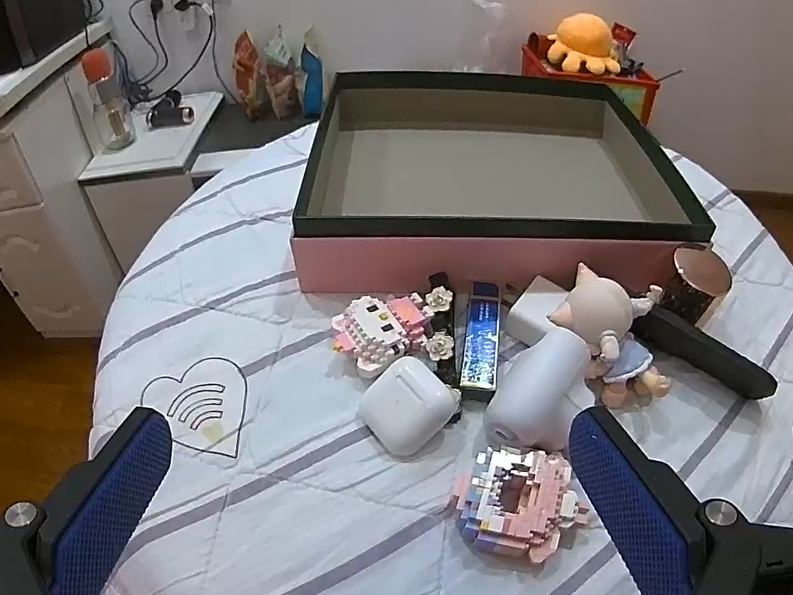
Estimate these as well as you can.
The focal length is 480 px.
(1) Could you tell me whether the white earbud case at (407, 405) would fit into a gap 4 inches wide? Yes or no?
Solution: yes
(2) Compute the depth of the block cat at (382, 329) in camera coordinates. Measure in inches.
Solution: Maybe 10.5 inches.
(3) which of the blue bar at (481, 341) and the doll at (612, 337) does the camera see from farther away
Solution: The blue bar lies farther out.
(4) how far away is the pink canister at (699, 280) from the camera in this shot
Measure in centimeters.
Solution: Roughly 24.3 centimeters from the viewpoint.
